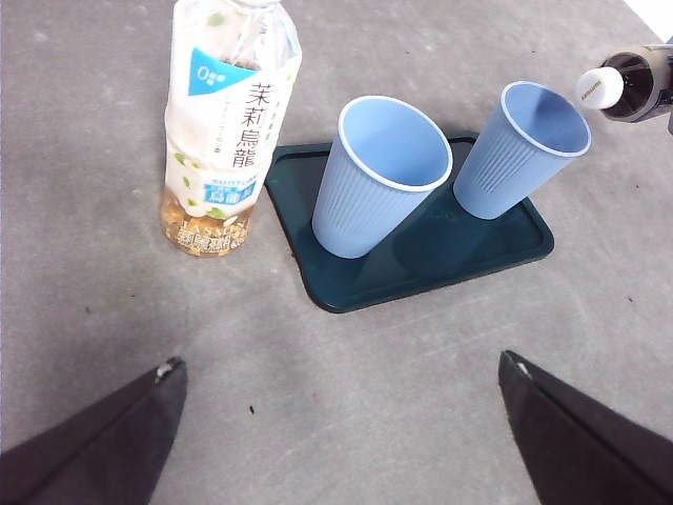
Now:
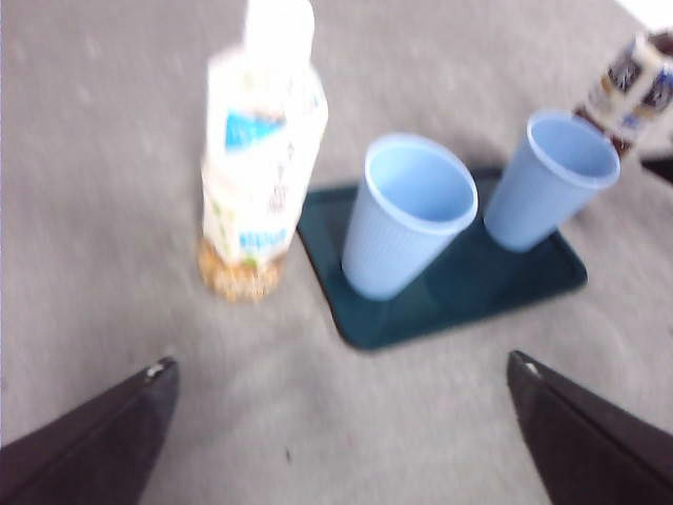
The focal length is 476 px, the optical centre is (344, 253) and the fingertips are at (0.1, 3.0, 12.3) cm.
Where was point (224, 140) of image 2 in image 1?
[189, 84]
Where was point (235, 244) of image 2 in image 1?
[199, 196]
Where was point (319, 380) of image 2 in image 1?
[285, 337]
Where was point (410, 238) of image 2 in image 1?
[382, 195]
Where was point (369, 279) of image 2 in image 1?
[339, 236]
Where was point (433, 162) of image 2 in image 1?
[408, 121]
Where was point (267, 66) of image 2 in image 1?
[238, 6]
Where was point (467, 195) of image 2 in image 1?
[441, 155]
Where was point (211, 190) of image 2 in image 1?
[175, 139]
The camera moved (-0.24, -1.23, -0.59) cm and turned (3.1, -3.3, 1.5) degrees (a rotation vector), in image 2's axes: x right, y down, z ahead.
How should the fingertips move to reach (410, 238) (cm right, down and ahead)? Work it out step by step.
In image 1: (382, 195)
Lens distortion: small
Corrected for the turn = (382, 195) rotated by (-3.1, 3.3, -1.5) degrees = (408, 219)
Shift in y = 219 - 238 = -19 px
Pixels from centre = 219 - 253 = -34 px
Depth = (focal length * move down - pixels from centre * move ahead) / shift = (476 * (-1.23) - (-34) * (-0.59)) / (-19) = (-585.48 - 20.06) / (-19) = -605.54 / (-19) = 31.9 cm
Right of the camera = (x - centre x) * depth / focal length = (410 - 344) * 31.9 / 476 = 4.4 cm
Down from the camera = (y - centre y) * depth / focal length = (238 - 253) * 31.9 / 476 = -1.0 cm
Offset = (right, down, depth) - fingertips = (4.4, -1.0, 31.9) - (0.1, 3.0, 12.3) = (4.3, -4.0, 19.6) cm
Between the fingers? no
